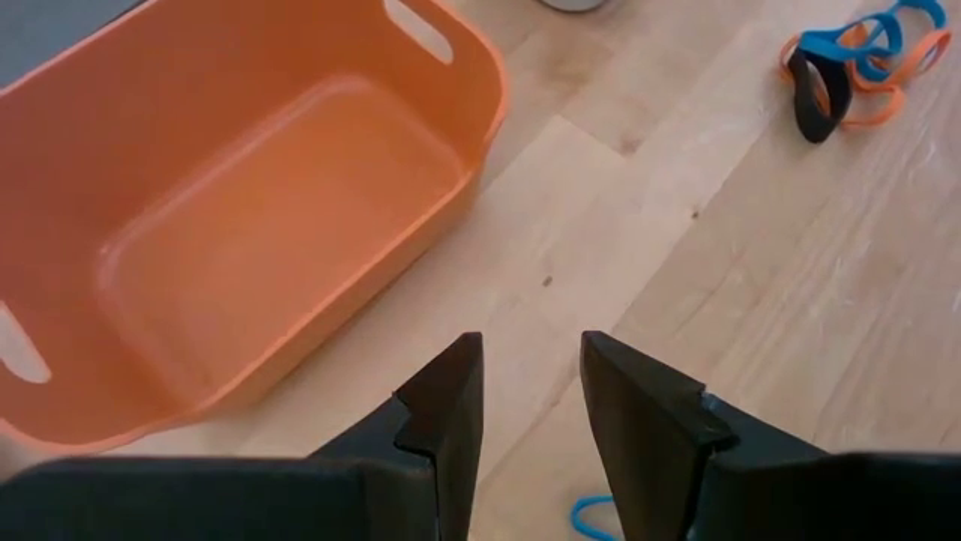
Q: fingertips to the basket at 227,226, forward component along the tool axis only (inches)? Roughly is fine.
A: Roughly 6 inches ahead of the tips.
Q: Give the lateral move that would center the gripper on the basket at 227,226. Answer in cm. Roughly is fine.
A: Maybe 14 centimetres left.
